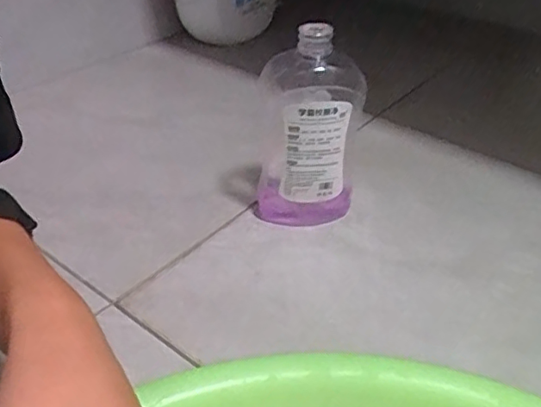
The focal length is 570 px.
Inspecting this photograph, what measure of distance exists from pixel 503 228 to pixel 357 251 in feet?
0.456

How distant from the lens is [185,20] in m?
0.842

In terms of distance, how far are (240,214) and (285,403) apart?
313 mm

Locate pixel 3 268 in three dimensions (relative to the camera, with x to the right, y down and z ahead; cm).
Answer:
(-10.1, 2.5, 21.6)

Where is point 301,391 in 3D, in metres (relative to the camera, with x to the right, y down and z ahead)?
(0.013, 0.079, 0.240)

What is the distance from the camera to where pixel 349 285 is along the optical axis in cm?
46.8

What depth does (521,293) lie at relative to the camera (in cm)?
45.8

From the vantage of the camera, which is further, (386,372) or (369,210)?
(369,210)

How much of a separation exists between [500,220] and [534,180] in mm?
90

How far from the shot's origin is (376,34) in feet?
2.527

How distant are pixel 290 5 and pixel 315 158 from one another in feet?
1.726

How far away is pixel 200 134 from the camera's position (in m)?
0.675

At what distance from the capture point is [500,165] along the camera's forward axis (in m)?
0.612

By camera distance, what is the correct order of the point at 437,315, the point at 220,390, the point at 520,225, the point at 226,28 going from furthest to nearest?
the point at 226,28 → the point at 520,225 → the point at 437,315 → the point at 220,390

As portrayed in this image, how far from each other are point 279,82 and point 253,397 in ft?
0.989

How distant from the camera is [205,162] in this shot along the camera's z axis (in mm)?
623

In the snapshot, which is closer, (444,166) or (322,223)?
(322,223)

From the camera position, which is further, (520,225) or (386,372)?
(520,225)

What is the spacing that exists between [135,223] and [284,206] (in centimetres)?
14.4

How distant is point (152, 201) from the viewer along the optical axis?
564mm

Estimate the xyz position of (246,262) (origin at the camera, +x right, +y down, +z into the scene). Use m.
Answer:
(-0.020, 0.050, 0.486)

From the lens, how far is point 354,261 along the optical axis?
0.489 metres

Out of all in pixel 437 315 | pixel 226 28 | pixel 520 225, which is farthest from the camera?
pixel 226 28
